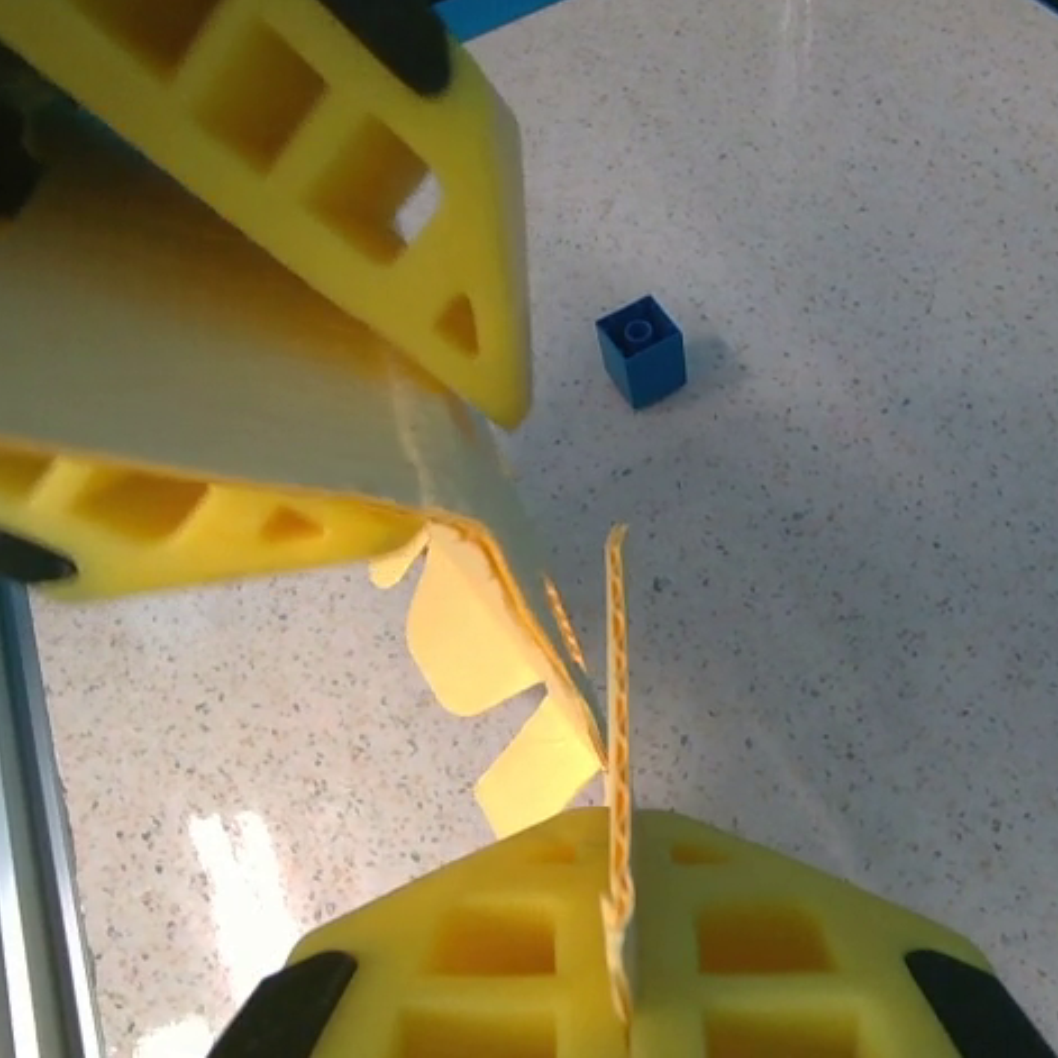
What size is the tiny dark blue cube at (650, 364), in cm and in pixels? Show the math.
True span ≈ 4.8 cm
Opposite edges: (623, 309), (666, 395)
Span in pixels = √((666 - 623)² + (395 - 309)²) = 96 px
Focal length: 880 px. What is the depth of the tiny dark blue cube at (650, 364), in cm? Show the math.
Distance from the camera = focal length × true span / span in pixels = 880 × 4.8 / 96 = 44.0 cm
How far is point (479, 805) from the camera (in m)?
0.361
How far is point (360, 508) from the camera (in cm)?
9.6
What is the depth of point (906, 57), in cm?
56.5
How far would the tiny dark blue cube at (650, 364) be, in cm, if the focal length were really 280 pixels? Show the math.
Distance from the camera = focal length × true span / span in pixels = 280 × 4.8 / 96 = 14.0 cm
